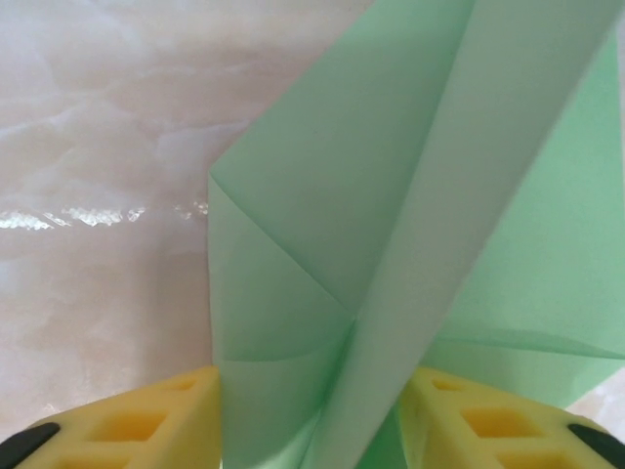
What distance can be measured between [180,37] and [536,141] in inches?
3.39

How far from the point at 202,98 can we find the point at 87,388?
0.242 ft

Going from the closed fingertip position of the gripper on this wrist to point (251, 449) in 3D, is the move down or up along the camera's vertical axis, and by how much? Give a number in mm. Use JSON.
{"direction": "down", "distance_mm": 17}

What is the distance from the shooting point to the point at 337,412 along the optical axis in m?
0.091

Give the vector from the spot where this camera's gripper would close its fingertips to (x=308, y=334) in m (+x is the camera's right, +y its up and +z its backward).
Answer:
(-0.002, 0.012, -0.001)

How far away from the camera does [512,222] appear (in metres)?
0.095

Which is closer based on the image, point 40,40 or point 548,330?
point 40,40

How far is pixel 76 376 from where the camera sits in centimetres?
9.1

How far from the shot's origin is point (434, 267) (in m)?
0.086

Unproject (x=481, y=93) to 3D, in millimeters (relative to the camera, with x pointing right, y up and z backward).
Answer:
(38, 33, -87)

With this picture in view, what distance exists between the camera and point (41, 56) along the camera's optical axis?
7.9 centimetres

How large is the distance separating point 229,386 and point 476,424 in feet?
0.180

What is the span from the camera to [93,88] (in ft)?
0.267

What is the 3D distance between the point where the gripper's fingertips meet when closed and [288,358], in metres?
0.009

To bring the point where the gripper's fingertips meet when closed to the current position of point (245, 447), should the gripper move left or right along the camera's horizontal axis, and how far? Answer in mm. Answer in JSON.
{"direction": "left", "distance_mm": 17}

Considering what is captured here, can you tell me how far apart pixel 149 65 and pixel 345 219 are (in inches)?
2.17

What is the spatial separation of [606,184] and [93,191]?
4.94 inches

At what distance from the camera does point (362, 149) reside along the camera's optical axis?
3.62 inches

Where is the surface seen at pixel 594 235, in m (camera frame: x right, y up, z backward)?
(0.074, 0.001, -0.100)

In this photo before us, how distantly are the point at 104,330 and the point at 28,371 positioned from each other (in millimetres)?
20

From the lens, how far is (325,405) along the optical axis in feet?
0.316

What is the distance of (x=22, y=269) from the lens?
85mm

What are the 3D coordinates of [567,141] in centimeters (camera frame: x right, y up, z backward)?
(6.3, 2.4, -9.5)
